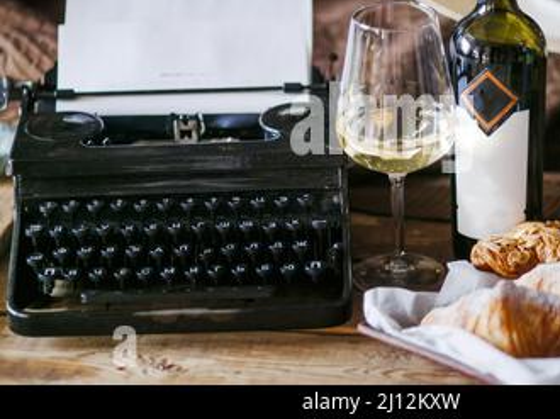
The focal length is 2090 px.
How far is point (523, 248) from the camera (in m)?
1.725
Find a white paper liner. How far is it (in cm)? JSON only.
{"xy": [540, 370], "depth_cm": 156.9}
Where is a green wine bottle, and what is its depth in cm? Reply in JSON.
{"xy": [498, 99], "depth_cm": 174.0}
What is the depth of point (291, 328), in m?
1.720
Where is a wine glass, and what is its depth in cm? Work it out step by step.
Location: (394, 117)
Edges: (394, 2), (397, 284)
Apparent size = sqrt((397 - 394)^2 + (284 - 2)^2) = 282 px
Real size: about 23.3 cm
Depth = focal length * real size / apparent size = 2090 * 23.3 / 282 = 172.7 cm
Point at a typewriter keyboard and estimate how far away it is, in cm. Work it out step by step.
Location: (184, 246)
Edges: (21, 250), (343, 240)
Apparent size = sqrt((343 - 21)^2 + (250 - 240)^2) = 322 px
Real size: about 27.3 cm
Depth = focal length * real size / apparent size = 2090 * 27.3 / 322 = 177.2 cm
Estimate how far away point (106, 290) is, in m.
1.740
